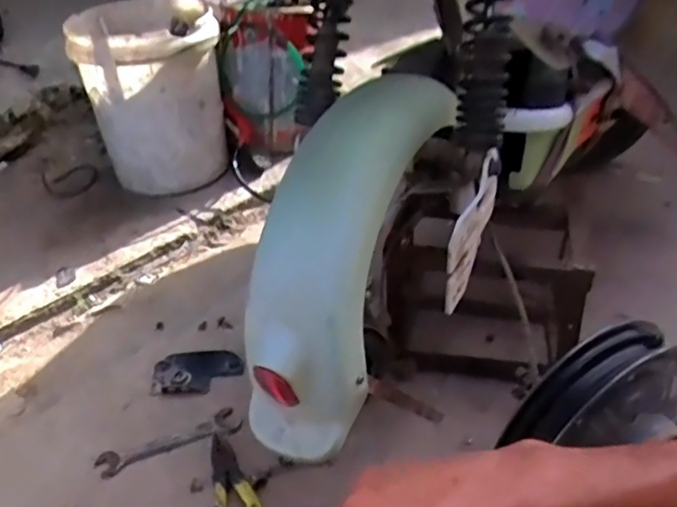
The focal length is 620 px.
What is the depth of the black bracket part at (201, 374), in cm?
94.5
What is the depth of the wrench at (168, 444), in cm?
83.8
